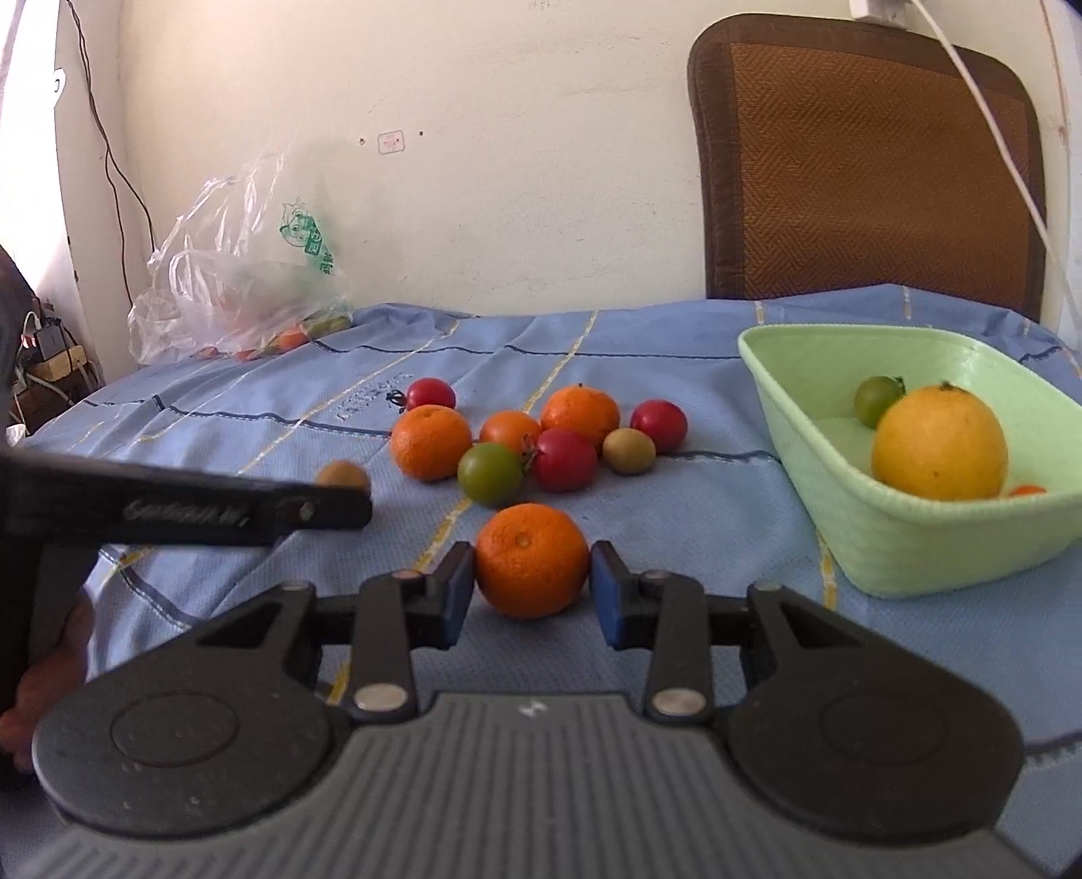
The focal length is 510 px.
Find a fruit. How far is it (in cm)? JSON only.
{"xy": [531, 556], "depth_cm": 13.6}
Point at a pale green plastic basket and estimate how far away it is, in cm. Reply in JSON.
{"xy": [899, 544], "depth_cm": 11.9}
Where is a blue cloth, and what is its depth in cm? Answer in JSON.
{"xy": [719, 514], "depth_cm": 19.7}
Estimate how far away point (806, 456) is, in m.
0.163
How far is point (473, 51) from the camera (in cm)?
39.7
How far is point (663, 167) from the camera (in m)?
0.407
